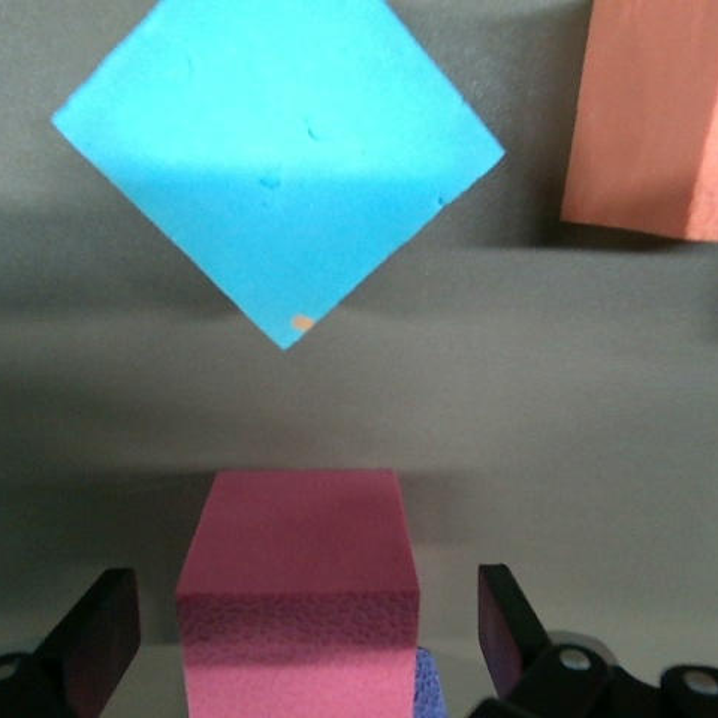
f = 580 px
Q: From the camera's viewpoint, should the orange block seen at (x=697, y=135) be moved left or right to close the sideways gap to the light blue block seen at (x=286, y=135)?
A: Left
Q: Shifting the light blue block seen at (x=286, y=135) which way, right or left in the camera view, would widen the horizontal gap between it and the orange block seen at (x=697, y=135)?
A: Left
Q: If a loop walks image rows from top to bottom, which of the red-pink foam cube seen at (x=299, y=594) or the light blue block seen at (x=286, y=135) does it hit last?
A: The red-pink foam cube
